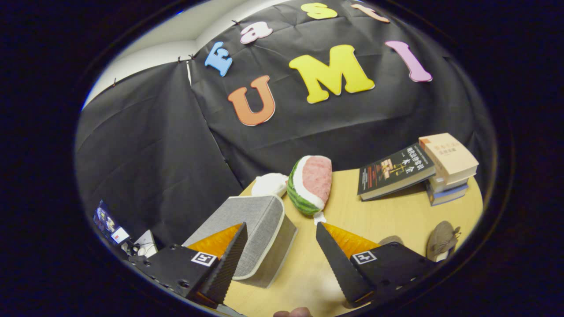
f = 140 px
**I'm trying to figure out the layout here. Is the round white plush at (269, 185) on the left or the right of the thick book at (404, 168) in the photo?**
Left.

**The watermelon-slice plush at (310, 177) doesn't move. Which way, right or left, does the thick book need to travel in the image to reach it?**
Left.

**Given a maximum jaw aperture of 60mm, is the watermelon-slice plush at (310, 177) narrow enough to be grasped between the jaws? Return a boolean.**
False

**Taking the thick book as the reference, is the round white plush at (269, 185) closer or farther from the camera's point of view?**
Farther.

